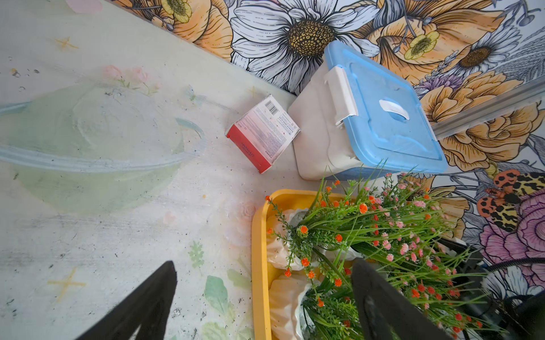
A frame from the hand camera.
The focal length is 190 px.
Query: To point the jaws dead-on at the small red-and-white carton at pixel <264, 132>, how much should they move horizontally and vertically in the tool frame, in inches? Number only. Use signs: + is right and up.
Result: [-0.2, -1.2]
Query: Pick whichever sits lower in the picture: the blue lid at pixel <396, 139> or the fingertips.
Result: The fingertips.
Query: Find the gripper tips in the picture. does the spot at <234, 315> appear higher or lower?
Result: Lower.
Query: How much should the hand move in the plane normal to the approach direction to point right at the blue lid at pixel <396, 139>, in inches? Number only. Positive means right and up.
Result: [9.4, -1.3]
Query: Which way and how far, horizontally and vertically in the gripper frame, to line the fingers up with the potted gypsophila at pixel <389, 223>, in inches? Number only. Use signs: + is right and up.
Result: [6.9, -4.2]
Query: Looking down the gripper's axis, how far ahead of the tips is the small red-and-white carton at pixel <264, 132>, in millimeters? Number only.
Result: 304
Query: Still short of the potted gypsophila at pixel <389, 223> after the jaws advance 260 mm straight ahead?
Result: Nope.
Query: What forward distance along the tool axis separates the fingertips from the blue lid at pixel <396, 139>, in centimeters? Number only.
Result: 27.2
